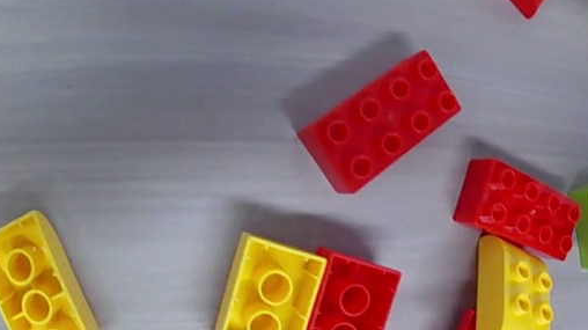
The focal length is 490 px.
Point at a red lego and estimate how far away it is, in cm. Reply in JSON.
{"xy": [359, 140], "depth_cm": 19.0}
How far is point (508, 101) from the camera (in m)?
0.240
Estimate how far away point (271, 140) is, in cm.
19.6
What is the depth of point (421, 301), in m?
0.229
